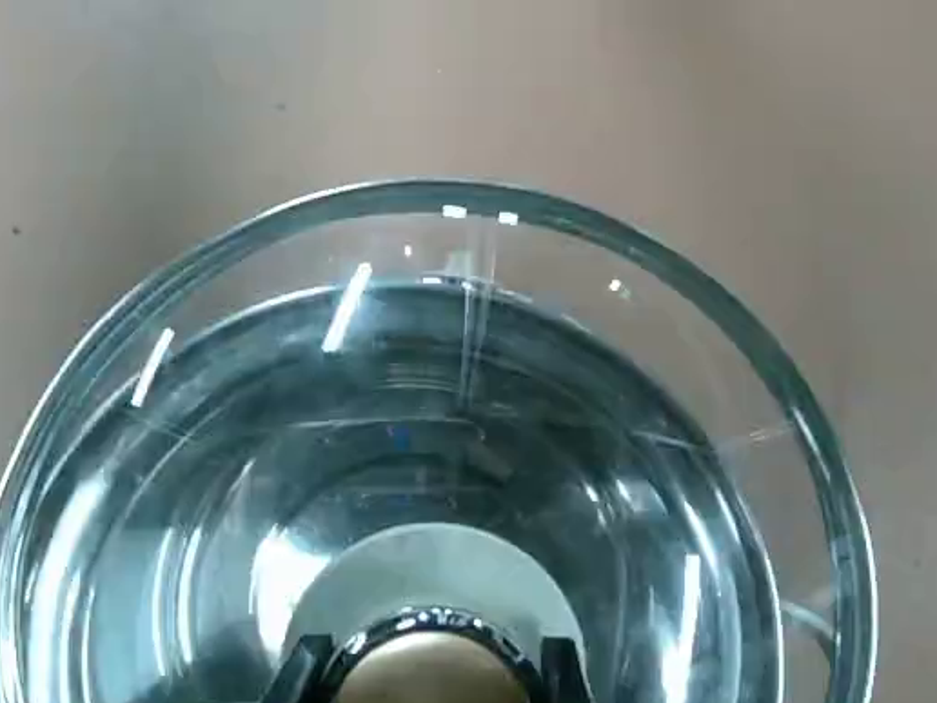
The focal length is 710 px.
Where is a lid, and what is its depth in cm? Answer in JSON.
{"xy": [420, 395], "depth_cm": 20.5}
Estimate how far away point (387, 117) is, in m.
0.35
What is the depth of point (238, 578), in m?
0.21
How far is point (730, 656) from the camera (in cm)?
19.8
